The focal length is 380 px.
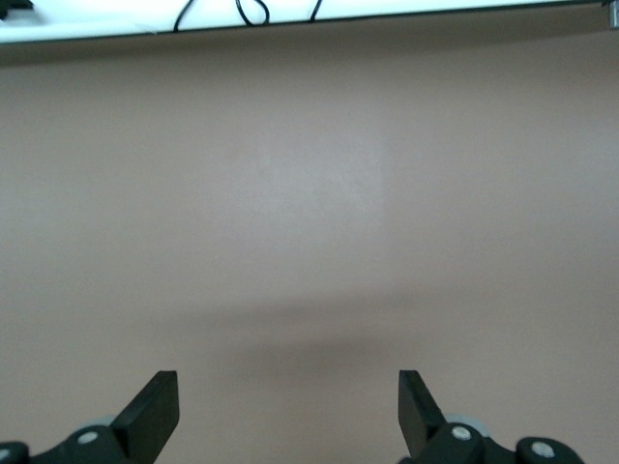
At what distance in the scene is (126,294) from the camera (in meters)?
0.60

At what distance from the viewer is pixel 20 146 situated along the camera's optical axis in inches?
23.33

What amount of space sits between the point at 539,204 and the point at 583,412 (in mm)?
345

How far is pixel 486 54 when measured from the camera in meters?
0.59

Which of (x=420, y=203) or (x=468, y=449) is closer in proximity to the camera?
(x=468, y=449)

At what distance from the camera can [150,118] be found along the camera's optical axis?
23.29 inches

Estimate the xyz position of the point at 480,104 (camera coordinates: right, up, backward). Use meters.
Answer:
(0.266, 0.208, -0.591)

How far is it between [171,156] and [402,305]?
0.44 m

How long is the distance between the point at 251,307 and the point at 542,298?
46.7 cm

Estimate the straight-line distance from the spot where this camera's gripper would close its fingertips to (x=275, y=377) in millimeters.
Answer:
472

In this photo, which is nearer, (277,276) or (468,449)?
(468,449)

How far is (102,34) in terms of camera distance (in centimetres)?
57.0

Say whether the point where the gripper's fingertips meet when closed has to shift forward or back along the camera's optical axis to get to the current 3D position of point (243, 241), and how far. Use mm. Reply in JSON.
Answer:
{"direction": "forward", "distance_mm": 434}

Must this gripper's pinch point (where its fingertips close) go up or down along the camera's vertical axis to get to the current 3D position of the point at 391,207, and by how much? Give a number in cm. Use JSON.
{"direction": "up", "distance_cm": 10.8}

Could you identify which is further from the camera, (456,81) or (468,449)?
(456,81)

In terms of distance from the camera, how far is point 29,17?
571mm

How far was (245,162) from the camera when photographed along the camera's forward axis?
0.59 meters

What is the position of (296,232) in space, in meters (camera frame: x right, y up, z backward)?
(-0.026, 0.006, -0.598)

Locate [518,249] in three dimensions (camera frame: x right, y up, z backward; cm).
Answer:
(33.1, -2.2, -59.8)

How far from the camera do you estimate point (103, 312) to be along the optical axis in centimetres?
59.9

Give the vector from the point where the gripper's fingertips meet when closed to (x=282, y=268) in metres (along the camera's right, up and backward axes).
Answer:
(-0.037, 0.011, -0.435)

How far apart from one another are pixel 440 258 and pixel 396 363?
0.604 ft

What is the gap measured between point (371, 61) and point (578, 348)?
0.57 meters

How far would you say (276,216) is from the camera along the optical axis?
59.7 centimetres

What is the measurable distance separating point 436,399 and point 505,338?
148 mm
